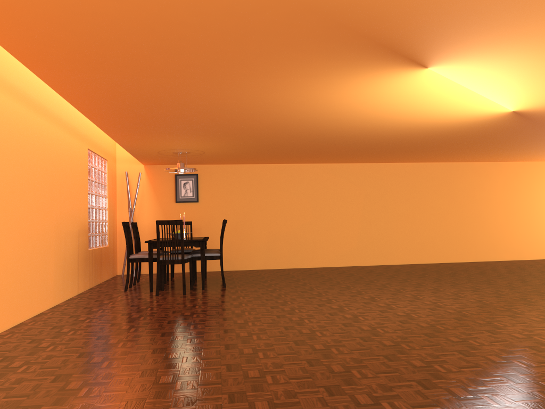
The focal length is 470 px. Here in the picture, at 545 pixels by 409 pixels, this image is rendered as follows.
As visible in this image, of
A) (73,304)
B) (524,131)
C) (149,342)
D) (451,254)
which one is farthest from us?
(451,254)

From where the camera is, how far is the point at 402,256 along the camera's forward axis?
793cm

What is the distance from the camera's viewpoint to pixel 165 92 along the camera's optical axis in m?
3.47

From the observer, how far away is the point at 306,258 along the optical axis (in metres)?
7.74

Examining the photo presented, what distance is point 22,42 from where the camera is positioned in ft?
8.16

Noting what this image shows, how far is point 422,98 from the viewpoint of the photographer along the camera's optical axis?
12.6 ft

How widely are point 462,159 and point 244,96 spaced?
532cm

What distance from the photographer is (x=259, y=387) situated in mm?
2110

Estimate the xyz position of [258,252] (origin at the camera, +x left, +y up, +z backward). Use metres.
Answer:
(0.23, -0.77, -7.65)

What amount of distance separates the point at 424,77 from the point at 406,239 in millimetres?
5060

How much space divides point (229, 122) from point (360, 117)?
1248 millimetres

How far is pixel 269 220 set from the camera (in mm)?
7691

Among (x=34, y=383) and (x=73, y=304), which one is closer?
(x=34, y=383)

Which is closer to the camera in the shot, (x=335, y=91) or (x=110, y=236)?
(x=335, y=91)

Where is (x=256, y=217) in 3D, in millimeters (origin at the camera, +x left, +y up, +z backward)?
(255, -212, -7673)

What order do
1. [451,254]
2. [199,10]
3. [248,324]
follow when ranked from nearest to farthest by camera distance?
1. [199,10]
2. [248,324]
3. [451,254]

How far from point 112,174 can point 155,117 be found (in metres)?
3.23

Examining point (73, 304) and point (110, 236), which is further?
point (110, 236)

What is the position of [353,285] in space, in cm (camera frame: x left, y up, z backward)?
(-93, -93, -542)

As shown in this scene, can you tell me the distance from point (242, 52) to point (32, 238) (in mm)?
2539

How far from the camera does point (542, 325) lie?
3.20 metres

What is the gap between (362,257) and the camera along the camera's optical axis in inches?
309

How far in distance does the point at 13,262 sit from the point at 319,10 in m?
2.94
